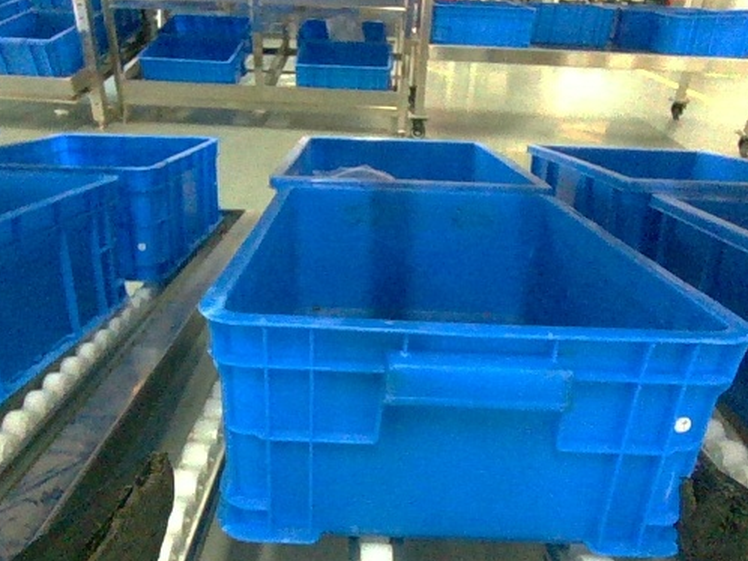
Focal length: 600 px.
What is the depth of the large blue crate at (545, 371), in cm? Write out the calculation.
Real size ≈ 29.5 cm
Edges: (214, 358), (732, 379)
Apparent size = sqrt((732 - 214)^2 + (379 - 358)^2) = 518 px
Distance from the camera = focal length * real size / apparent size = 600 * 29.5 / 518 = 34.2 cm
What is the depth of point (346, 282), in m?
0.760
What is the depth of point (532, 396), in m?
0.328
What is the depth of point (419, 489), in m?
0.374
